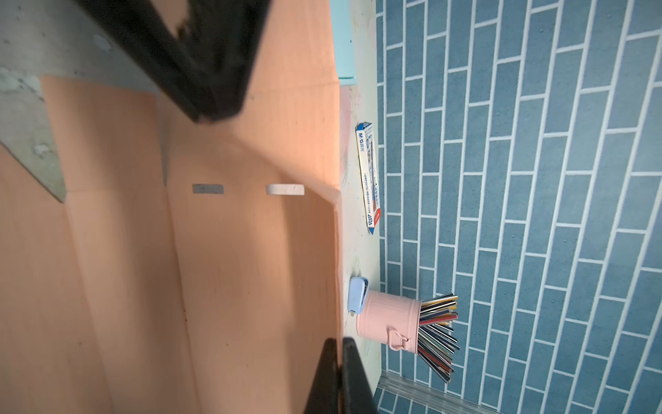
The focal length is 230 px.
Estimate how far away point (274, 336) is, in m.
0.130
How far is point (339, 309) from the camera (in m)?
0.086
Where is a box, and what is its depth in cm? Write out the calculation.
Location: (366, 145)
Edge pixels: (364, 122), (376, 225)
Size in the image = √((376 − 364)² + (225 − 122)²) = 104 px
Actual size ≈ 19.2 cm
Depth = focal length × actual size ÷ size in the image = 230 × 19.2 ÷ 104 = 42.5 cm
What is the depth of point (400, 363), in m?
0.697
